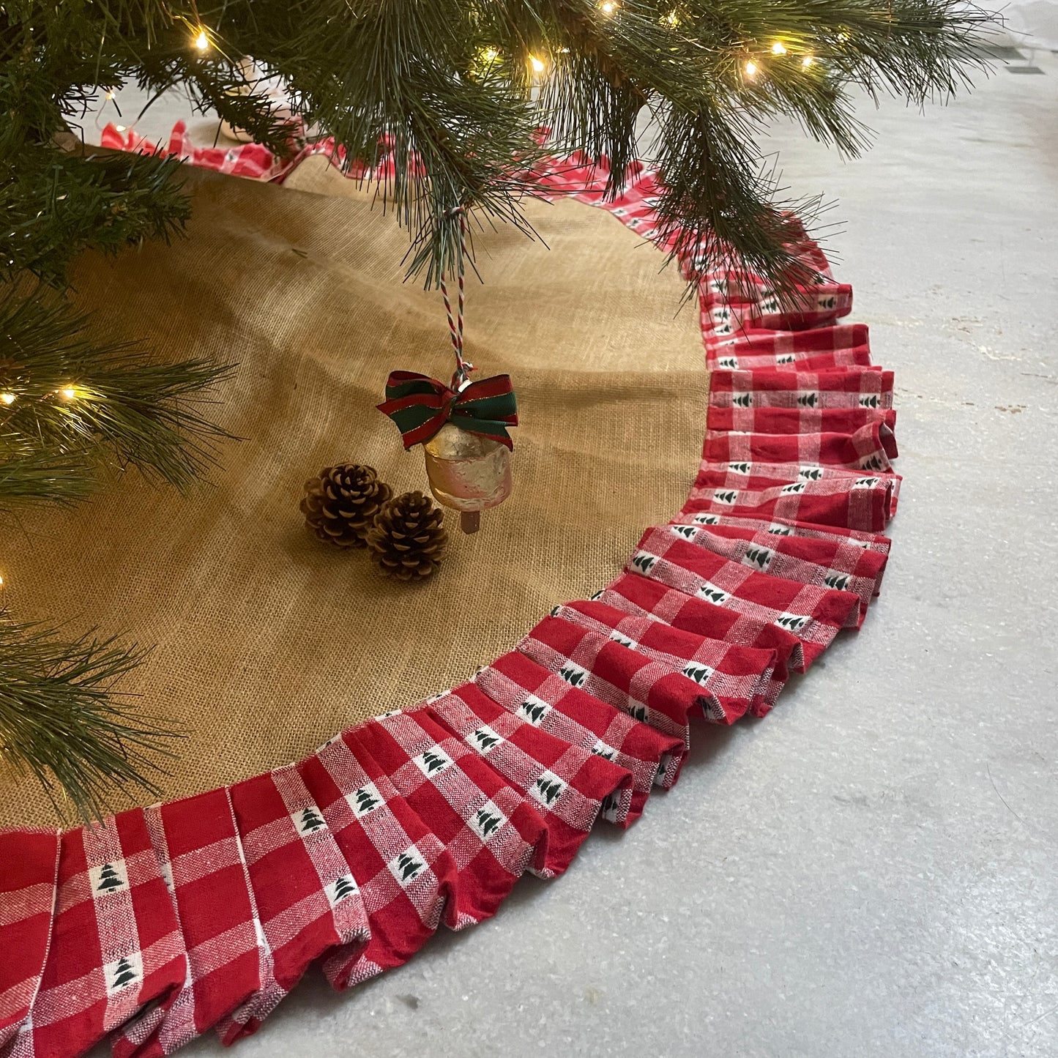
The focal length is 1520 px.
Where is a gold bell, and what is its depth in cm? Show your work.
Pixel: (468, 473)
Endpoints: (444, 425), (485, 509)
Apparent size = sqrt((485 - 444)^2 + (509 - 425)^2) = 93 px
True size ≈ 5.5 cm
Depth = focal length * true size / apparent size = 1520 * 5.5 / 93 = 89.9 cm
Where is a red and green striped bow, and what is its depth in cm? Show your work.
Pixel: (449, 406)
Endpoints: (379, 404), (518, 411)
Apparent size = sqrt((518 - 379)^2 + (411 - 404)^2) = 139 px
True size ≈ 8.0 cm
Depth = focal length * true size / apparent size = 1520 * 8.0 / 139 = 87.5 cm
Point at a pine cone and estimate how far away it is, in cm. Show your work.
Pixel: (344, 504)
Endpoints: (314, 532), (373, 468)
Apparent size = sqrt((373 - 314)^2 + (532 - 468)^2) = 87 px
True size ≈ 5.7 cm
Depth = focal length * true size / apparent size = 1520 * 5.7 / 87 = 99.6 cm
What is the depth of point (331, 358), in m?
1.10
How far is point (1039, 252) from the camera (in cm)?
131.5
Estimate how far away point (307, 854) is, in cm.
82.4
